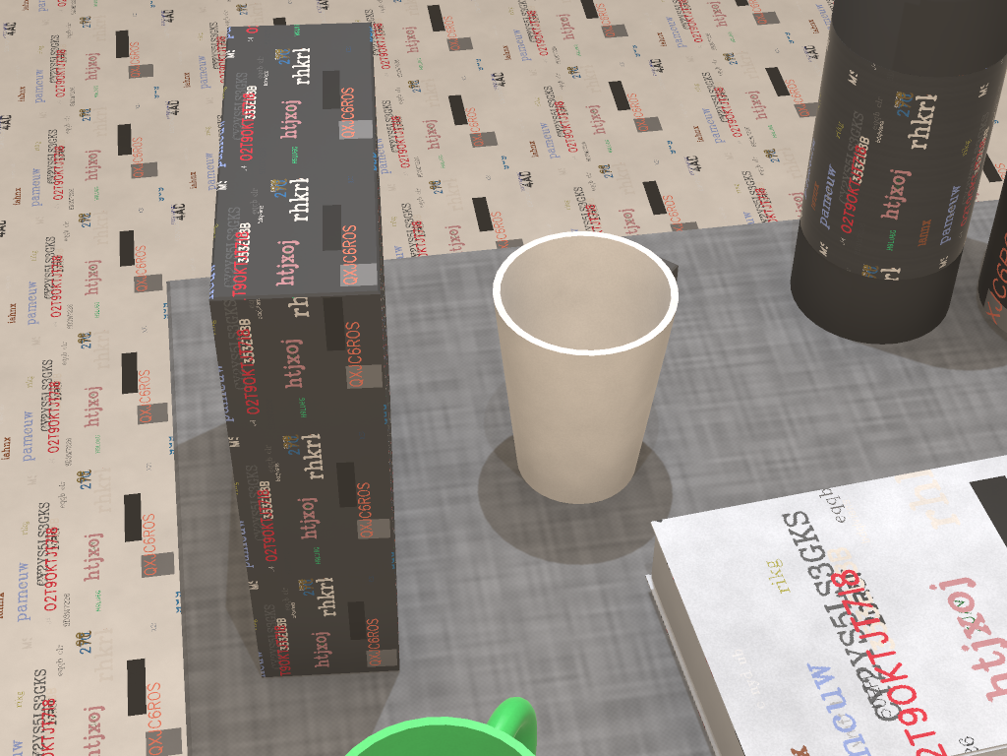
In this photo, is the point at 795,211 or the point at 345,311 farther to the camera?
the point at 795,211

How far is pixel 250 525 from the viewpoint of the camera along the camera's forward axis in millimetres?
653

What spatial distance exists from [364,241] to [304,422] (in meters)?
0.07

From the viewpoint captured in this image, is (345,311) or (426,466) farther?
(426,466)

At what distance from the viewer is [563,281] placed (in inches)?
30.30

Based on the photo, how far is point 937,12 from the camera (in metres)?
0.73

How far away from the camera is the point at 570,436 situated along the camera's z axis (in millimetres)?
747

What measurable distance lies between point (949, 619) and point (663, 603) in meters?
0.11

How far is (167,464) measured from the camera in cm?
166.2

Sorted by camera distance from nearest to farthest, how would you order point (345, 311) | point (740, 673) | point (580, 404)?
point (345, 311) < point (740, 673) < point (580, 404)

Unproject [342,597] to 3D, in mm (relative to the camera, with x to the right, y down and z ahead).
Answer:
(-60, 81, 685)

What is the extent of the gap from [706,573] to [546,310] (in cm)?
13.6

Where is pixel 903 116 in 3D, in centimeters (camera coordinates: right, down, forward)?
(16.6, -10.9, 76.5)

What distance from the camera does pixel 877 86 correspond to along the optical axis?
0.76m

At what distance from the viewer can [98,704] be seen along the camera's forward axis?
147.5cm

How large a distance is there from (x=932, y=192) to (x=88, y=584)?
0.97 meters

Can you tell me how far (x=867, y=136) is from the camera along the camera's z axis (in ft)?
2.56
